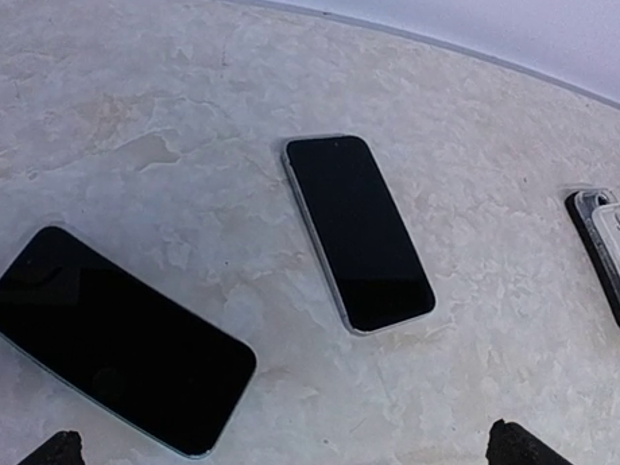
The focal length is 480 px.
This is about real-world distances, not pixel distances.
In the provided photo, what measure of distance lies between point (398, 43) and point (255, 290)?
12.90 inches

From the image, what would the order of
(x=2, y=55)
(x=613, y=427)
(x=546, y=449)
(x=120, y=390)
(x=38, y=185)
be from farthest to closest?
1. (x=613, y=427)
2. (x=2, y=55)
3. (x=38, y=185)
4. (x=120, y=390)
5. (x=546, y=449)

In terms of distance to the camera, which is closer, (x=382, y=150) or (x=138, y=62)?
(x=138, y=62)

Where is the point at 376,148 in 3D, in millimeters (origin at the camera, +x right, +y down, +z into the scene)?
(54, -67, 380)

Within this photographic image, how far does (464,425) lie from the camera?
28.7cm

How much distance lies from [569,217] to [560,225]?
0.024 m

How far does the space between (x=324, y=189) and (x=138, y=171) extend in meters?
0.127

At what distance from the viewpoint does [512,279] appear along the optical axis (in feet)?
1.201

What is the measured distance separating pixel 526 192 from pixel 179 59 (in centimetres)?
33.7

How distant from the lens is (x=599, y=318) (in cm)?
38.5

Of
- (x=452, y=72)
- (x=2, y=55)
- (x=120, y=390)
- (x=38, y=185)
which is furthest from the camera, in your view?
(x=452, y=72)

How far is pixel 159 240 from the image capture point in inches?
10.94

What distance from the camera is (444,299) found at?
1.083ft

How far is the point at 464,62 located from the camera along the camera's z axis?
506 mm

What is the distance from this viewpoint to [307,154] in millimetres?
340

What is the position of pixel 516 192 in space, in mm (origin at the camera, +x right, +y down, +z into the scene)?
(197, -37, 423)

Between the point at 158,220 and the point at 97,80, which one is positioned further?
the point at 97,80

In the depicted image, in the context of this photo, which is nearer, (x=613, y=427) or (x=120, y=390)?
(x=120, y=390)

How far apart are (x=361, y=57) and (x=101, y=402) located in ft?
1.224

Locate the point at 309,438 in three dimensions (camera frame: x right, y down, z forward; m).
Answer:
(0.001, 0.116, 0.251)

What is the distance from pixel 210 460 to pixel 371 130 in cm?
28.1

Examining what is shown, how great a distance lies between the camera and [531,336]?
0.344 metres

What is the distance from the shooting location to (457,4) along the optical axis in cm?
49.8
